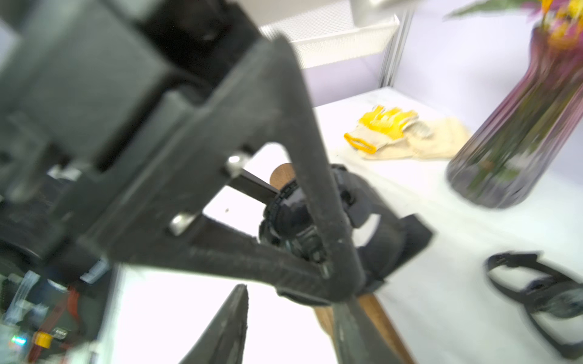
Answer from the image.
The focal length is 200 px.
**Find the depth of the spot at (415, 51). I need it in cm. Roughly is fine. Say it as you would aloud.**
Fifty-six centimetres.

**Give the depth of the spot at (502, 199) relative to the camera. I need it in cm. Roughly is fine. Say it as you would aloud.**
Twenty-nine centimetres.

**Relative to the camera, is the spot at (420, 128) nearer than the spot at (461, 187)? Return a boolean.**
False

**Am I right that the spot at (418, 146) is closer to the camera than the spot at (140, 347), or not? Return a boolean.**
False

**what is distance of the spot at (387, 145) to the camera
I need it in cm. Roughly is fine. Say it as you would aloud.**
Forty-two centimetres.

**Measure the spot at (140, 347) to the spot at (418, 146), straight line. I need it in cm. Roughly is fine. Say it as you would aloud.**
Fifty-three centimetres.

